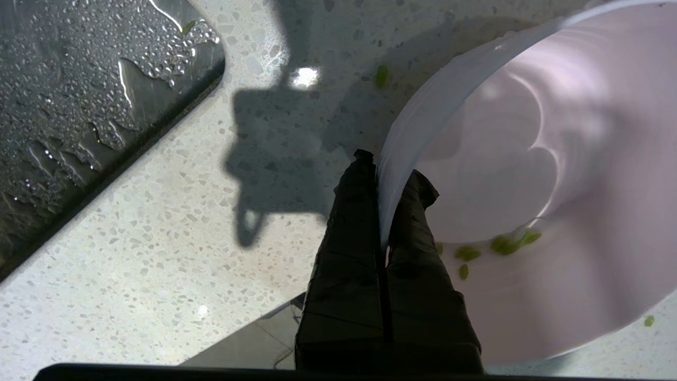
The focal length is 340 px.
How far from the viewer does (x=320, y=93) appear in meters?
0.122

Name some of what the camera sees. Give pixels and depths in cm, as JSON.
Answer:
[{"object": "pink bowl", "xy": [528, 174], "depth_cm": 15.5}]

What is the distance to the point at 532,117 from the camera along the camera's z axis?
0.142m

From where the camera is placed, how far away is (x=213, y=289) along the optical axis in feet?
0.565

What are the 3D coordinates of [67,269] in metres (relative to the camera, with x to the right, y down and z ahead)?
(-0.131, 0.035, 0.165)

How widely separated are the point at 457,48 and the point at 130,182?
13.4 cm

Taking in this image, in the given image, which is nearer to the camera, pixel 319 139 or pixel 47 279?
pixel 319 139

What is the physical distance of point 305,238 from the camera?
0.156 meters

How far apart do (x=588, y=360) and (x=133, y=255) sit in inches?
10.37

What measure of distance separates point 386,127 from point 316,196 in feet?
0.134

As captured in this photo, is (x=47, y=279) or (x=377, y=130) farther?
(x=47, y=279)

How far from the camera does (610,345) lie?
201 millimetres

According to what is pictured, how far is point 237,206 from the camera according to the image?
14.6cm

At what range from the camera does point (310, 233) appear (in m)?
0.154

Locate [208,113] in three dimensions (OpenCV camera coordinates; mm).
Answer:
(-47, -30, 124)

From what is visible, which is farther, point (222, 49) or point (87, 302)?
point (87, 302)

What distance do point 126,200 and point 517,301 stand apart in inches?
7.13

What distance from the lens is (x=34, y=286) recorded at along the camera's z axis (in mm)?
171
